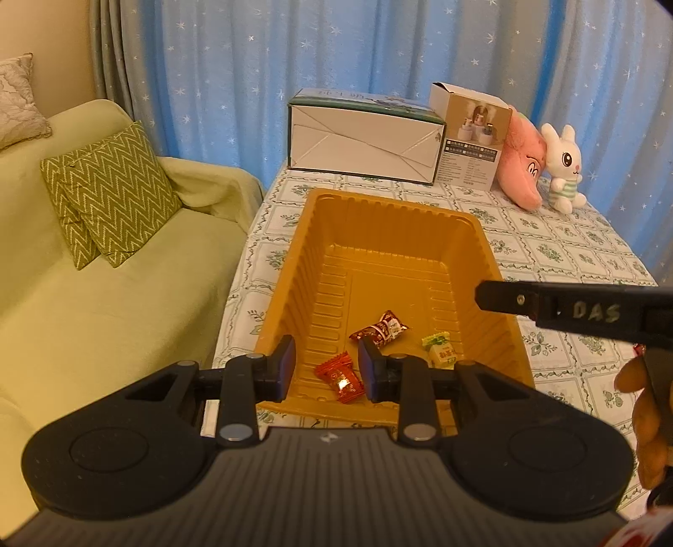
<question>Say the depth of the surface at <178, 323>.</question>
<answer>69.7 centimetres</answer>
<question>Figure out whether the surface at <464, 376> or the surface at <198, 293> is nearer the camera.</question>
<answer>The surface at <464, 376></answer>
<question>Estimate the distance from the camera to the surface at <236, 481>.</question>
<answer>4.5 centimetres</answer>
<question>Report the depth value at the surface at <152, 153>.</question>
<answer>94.0 centimetres</answer>
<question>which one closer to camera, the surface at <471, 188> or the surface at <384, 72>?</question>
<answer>The surface at <471, 188></answer>
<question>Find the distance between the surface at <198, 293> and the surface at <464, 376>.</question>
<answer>78.7 centimetres</answer>
